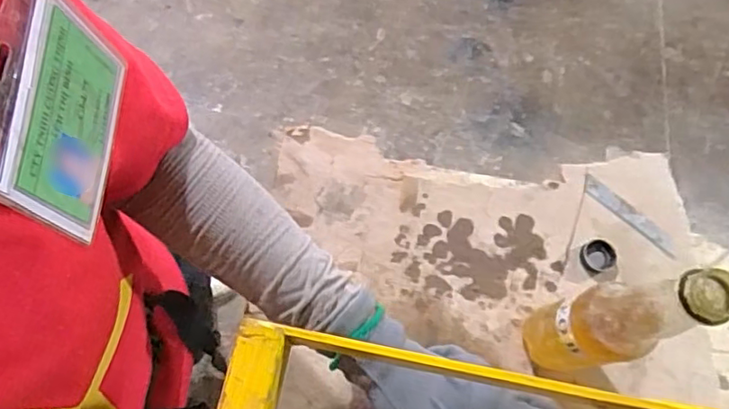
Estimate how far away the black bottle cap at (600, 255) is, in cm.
55.4
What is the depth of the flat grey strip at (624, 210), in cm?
57.1
